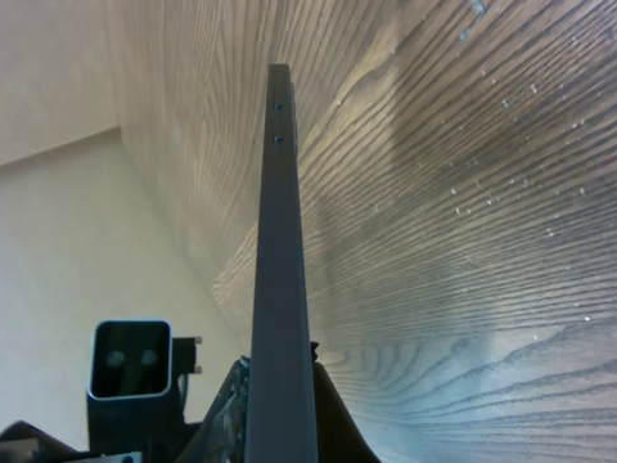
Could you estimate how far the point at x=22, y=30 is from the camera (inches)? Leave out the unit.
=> 20.2
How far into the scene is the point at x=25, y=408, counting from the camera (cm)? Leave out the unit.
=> 70.7
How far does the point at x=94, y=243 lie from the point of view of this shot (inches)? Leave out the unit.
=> 32.2
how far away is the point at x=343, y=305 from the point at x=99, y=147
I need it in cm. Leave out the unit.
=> 73.8
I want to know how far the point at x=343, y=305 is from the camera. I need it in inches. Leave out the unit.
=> 14.8
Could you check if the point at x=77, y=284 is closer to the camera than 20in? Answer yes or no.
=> no
